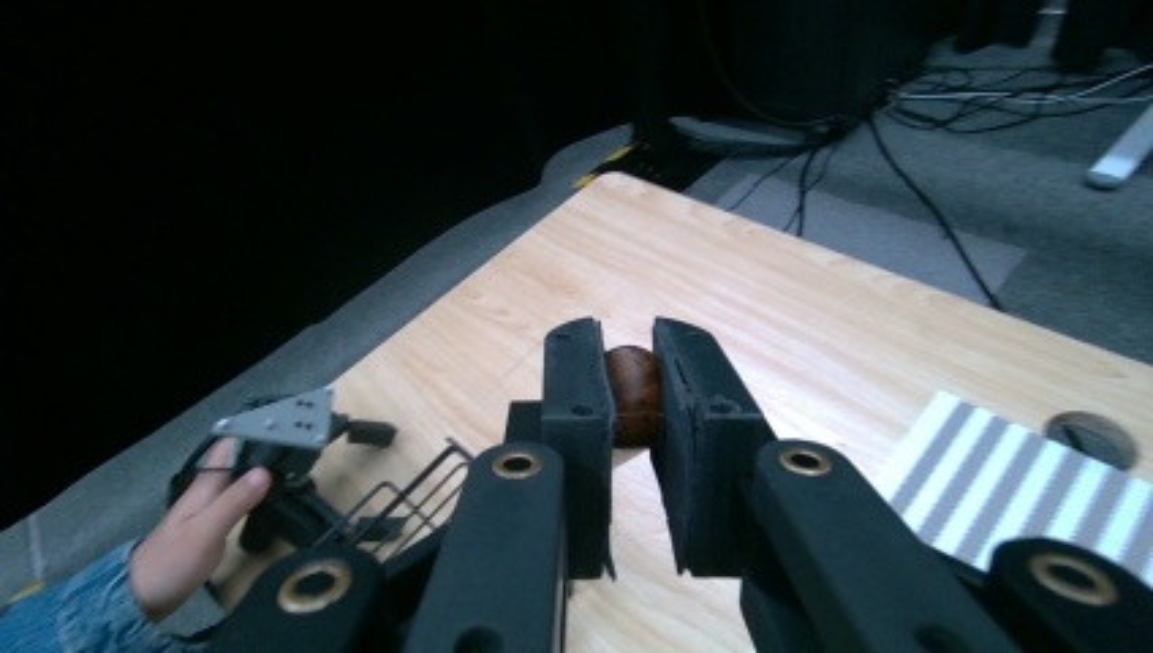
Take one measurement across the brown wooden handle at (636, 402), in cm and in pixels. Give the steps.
True span ~ 1.8 cm
Endpoints: (630, 348), (642, 448)
Apparent span = sqrt((642 - 630)**2 + (448 - 348)**2) = 101 px
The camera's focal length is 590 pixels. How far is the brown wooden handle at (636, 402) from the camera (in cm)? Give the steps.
Distance = focal length * true span / apparent span = 590 * 1.8 / 101 = 10.5 cm
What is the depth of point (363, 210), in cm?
143.9
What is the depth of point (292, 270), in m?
1.414
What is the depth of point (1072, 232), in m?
1.300
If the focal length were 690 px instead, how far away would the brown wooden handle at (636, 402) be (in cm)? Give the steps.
Distance = focal length * true span / apparent span = 690 * 1.8 / 101 = 12.3 cm
